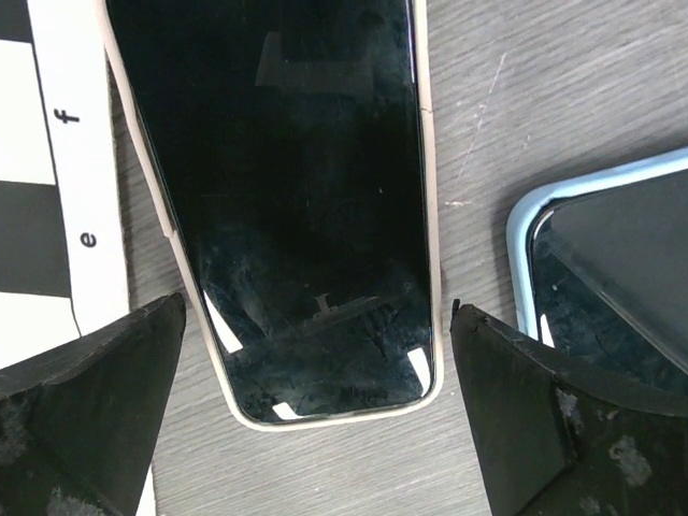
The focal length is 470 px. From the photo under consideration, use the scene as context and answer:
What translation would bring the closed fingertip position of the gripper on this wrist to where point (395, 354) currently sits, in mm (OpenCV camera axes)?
(27, 15, 8)

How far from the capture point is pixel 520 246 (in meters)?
0.143

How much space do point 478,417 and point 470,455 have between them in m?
0.088

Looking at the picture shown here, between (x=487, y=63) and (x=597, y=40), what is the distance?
3.0 cm

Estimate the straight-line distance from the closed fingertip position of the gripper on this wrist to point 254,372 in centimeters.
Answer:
3.0

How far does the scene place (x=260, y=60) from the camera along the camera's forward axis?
4.44 inches

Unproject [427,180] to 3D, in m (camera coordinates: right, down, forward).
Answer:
(0.023, -0.022, 0.132)

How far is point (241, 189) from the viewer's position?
0.416 feet

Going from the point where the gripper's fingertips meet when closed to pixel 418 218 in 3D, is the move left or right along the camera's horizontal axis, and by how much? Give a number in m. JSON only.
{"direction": "right", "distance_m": 0.031}

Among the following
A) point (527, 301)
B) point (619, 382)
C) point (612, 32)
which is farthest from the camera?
point (527, 301)

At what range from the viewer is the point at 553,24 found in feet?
0.410

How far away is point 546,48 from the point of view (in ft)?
0.419

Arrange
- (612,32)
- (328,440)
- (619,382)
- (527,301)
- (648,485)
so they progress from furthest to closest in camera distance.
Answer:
(328,440), (527,301), (612,32), (619,382), (648,485)

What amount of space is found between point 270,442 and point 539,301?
116 millimetres

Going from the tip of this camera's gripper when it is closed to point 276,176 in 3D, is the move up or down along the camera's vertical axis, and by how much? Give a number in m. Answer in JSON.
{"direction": "up", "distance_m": 0.039}

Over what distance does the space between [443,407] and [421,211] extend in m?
0.090

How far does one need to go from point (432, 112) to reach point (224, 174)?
59mm

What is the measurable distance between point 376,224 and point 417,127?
2.9 cm

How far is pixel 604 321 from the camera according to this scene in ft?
0.522

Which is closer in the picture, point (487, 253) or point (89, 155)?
point (89, 155)

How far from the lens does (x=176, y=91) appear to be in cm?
11.4

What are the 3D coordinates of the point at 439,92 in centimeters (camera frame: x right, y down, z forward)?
(2.6, -4.6, 13.0)

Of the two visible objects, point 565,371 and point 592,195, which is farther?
point 592,195

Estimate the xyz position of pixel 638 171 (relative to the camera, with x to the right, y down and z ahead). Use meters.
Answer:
(0.083, -0.024, 0.134)

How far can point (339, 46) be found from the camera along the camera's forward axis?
113 mm

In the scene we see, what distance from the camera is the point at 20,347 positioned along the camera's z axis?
0.508ft

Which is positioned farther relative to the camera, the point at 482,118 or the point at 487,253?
the point at 487,253
